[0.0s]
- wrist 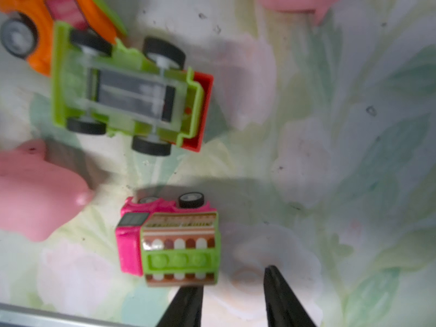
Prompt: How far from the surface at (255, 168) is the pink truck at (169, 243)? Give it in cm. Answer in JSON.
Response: {"value_cm": 5.3}

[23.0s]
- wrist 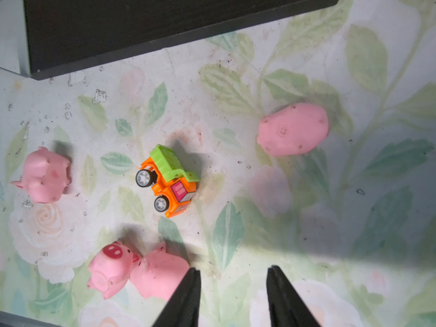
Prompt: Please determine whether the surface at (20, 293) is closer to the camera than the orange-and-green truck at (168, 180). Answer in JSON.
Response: {"value": false}

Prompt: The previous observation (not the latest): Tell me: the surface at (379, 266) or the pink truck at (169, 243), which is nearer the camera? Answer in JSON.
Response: {"value": "pink truck at (169, 243)"}

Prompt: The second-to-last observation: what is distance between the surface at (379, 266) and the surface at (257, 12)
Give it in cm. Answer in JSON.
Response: {"value_cm": 14.6}

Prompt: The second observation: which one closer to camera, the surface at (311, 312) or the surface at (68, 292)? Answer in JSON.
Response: {"value": "surface at (311, 312)"}

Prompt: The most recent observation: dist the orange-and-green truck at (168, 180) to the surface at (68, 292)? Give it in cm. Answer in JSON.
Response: {"value_cm": 17.7}

